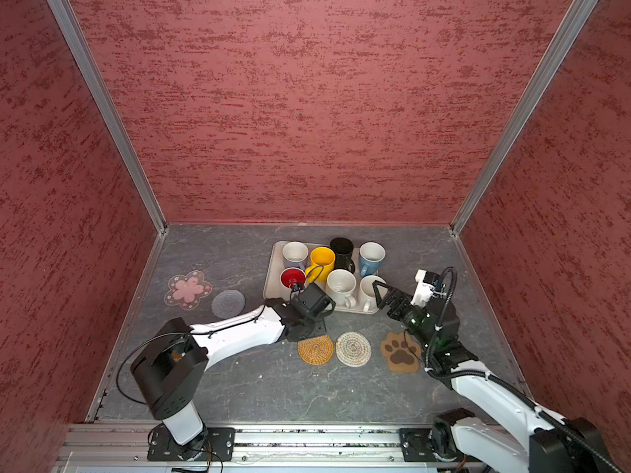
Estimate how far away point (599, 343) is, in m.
0.685
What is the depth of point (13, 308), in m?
0.623
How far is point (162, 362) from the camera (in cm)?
48.3
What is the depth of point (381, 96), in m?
0.871
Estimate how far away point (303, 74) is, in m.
0.826
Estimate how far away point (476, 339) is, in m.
0.941
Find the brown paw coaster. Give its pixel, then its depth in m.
(401, 353), 0.905 m
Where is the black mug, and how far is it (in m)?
(342, 247), 1.038 m
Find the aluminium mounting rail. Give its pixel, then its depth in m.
(84, 445), 0.778 m
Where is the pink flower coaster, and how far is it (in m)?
(186, 291), 1.049 m
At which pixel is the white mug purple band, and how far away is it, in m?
(294, 254), 1.096 m
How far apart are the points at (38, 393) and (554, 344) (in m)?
1.244
